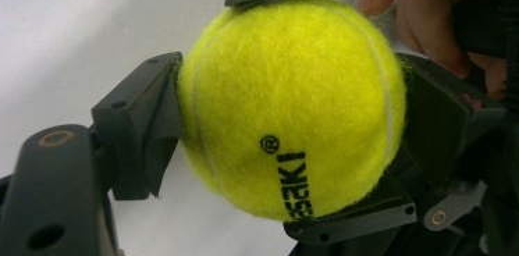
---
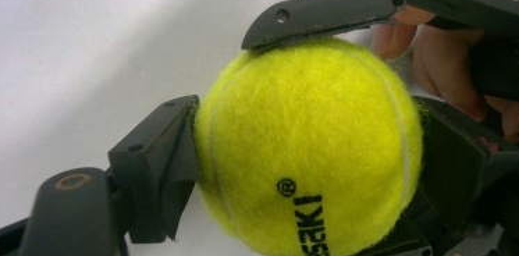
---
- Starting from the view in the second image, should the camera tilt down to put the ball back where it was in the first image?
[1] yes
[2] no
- 1
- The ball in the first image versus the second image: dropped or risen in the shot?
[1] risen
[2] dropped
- 1
